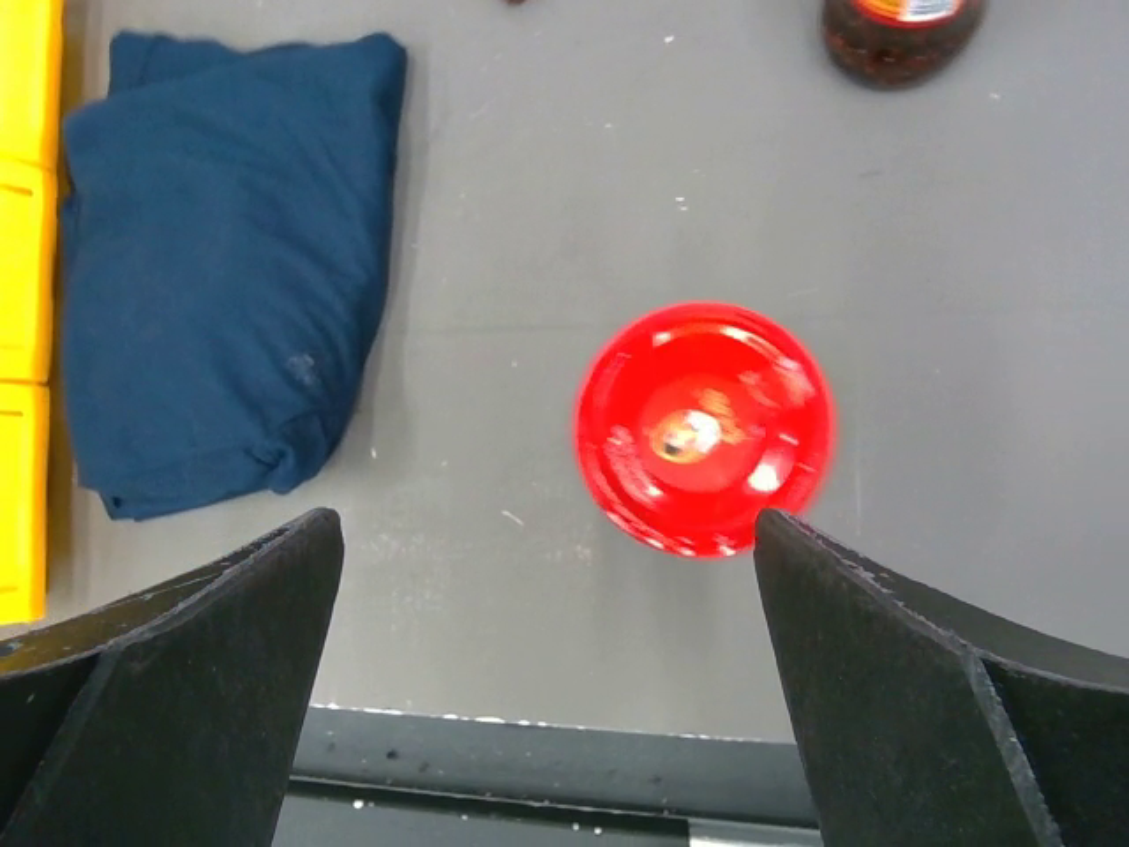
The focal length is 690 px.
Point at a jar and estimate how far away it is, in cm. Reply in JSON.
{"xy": [888, 43], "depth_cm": 28.2}
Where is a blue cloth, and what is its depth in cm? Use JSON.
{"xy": [230, 207], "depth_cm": 33.2}
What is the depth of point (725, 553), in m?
0.17
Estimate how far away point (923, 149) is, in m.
0.30
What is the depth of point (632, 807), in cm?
31.1
